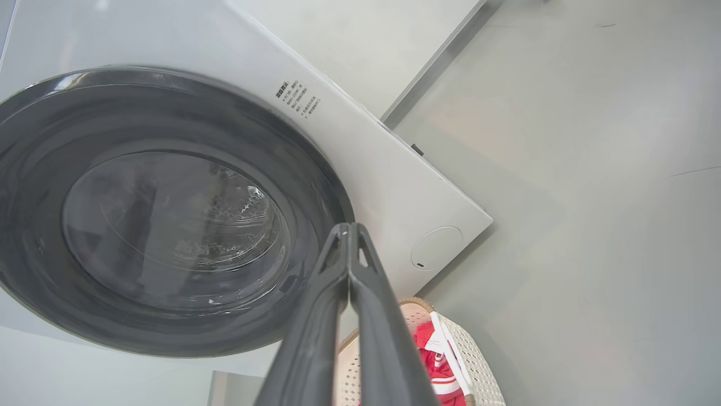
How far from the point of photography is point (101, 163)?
0.33 m

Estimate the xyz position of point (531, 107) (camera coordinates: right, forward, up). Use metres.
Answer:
(0.394, 0.631, 0.273)

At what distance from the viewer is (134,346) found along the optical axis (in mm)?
471

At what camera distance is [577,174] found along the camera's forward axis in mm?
486

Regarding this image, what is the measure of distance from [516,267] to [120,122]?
2.009ft

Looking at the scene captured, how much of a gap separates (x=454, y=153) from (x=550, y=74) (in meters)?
0.27

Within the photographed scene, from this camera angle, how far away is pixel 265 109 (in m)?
0.32

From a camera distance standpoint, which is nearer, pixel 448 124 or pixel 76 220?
pixel 76 220

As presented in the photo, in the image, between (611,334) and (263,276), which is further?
(263,276)

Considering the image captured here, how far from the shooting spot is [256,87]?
12.73 inches

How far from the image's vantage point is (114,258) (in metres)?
0.42

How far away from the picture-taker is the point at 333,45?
85.5cm

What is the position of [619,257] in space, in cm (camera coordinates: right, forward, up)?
(37.0, 38.4, -4.6)

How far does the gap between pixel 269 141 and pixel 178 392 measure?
4.066ft

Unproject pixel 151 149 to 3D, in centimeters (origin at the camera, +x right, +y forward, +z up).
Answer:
(-25.5, 33.4, 9.4)

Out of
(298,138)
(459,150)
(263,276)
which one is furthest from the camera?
(459,150)

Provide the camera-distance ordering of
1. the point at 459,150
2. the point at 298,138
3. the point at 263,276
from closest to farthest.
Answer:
the point at 298,138 < the point at 263,276 < the point at 459,150

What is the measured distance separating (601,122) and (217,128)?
2.074ft

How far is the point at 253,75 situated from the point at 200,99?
2.55 inches

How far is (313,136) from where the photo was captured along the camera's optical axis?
371mm

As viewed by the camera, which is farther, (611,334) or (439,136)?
(439,136)

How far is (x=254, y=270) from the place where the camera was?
0.48 meters

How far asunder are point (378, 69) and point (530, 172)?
2.031ft
